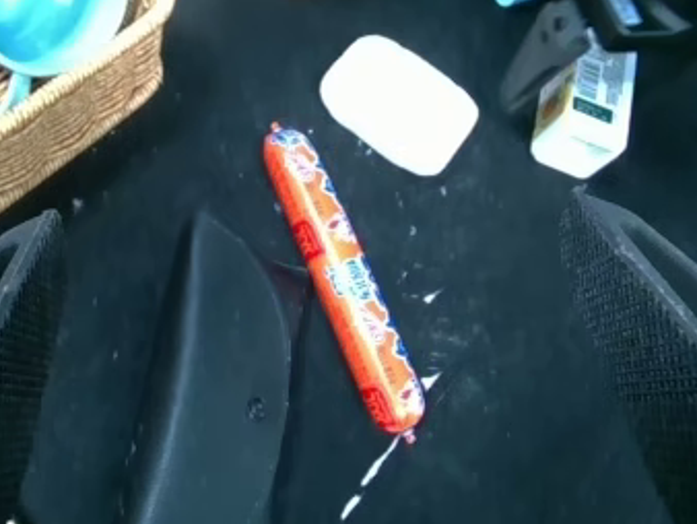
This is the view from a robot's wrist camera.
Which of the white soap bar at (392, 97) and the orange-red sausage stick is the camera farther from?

The white soap bar.

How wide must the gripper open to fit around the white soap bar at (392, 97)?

Approx. 87 millimeters.

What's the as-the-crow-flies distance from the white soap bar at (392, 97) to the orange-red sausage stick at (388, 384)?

Approx. 171 millimeters.

